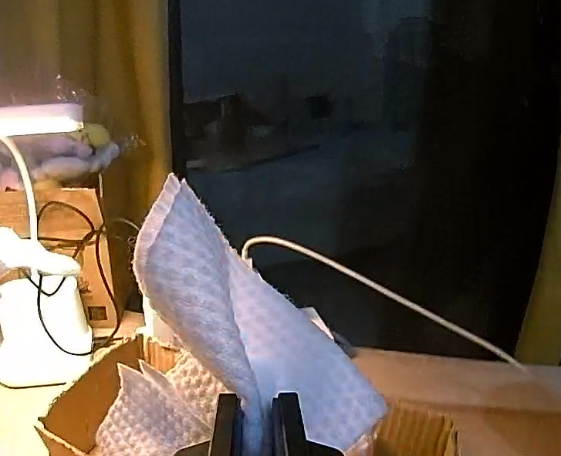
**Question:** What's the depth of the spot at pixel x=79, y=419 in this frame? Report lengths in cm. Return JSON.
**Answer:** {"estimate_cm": 31.1}

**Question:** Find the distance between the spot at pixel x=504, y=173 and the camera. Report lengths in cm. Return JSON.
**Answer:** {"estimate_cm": 83.3}

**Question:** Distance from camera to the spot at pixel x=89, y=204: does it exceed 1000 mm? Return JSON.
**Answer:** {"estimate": false}

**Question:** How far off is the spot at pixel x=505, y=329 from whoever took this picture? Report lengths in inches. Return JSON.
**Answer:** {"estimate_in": 35.0}

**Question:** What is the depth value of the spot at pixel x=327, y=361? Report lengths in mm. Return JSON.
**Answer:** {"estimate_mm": 125}

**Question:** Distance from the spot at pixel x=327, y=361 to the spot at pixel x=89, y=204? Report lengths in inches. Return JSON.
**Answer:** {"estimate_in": 14.9}

